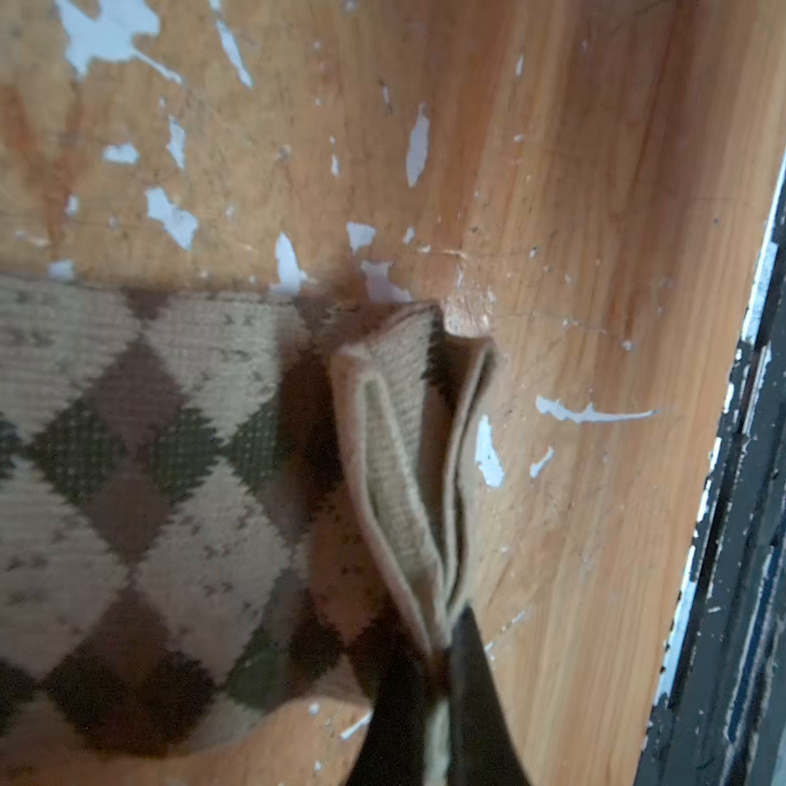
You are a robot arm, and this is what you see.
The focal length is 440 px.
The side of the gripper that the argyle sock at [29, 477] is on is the left.
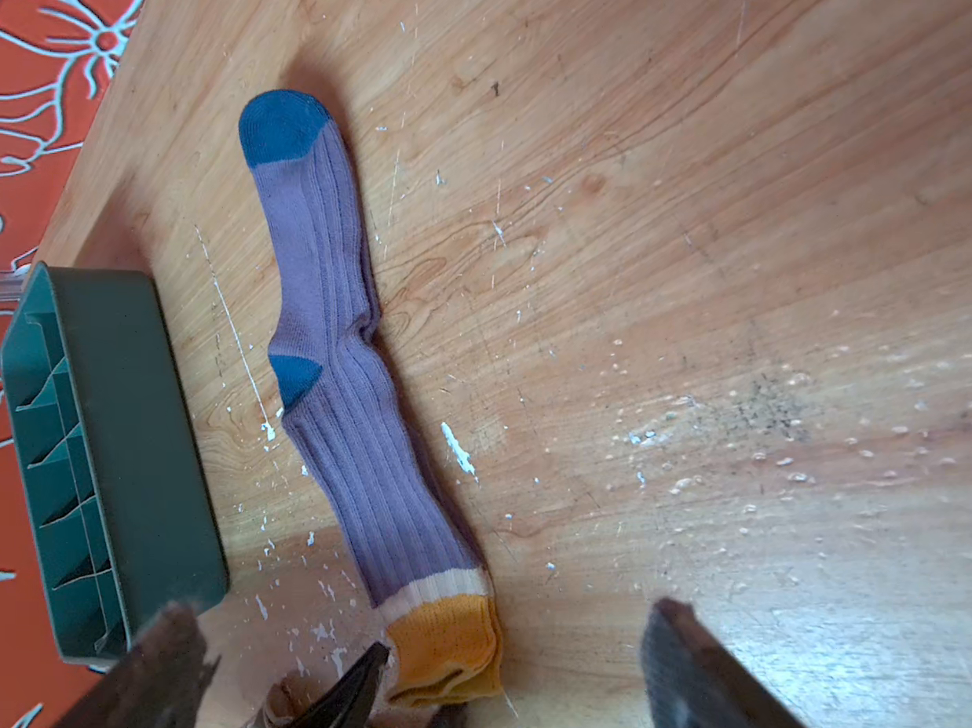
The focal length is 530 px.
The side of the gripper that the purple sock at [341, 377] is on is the left.
